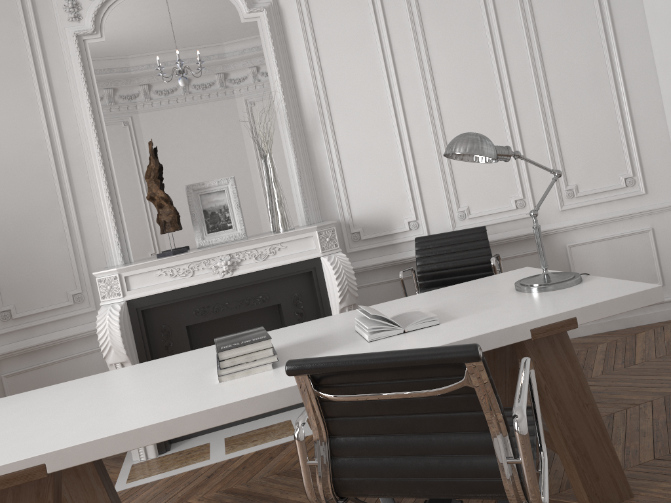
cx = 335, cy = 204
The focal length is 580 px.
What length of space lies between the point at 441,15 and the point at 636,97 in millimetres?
1460

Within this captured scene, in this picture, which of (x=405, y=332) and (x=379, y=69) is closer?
(x=405, y=332)

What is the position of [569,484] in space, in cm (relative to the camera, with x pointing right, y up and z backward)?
(92, -110, -228)

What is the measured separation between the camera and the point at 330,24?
410cm

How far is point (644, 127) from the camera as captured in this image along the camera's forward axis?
157 inches

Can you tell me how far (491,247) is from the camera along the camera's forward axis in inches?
160

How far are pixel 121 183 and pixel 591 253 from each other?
3226 mm

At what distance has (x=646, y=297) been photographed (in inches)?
81.0

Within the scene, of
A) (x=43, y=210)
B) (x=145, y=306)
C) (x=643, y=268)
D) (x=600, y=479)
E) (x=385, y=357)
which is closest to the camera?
(x=385, y=357)

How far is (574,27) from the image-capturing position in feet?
13.1

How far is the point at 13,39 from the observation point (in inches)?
145

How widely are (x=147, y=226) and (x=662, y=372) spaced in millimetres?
3192

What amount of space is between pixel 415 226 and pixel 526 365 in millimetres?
2591

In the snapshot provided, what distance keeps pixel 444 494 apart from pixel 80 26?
3596 mm

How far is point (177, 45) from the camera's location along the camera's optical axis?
12.8 ft

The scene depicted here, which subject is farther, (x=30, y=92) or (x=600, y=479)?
(x=30, y=92)

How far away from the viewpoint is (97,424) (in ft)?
5.87

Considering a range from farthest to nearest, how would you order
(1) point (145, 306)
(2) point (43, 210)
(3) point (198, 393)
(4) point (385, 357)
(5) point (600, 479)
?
1. (2) point (43, 210)
2. (1) point (145, 306)
3. (5) point (600, 479)
4. (3) point (198, 393)
5. (4) point (385, 357)

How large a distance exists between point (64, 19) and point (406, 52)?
2288 mm

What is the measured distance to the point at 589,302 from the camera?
203cm

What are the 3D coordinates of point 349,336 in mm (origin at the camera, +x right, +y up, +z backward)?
(55, -514, -2246)

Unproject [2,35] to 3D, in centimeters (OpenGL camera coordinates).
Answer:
(-210, 106, -364)
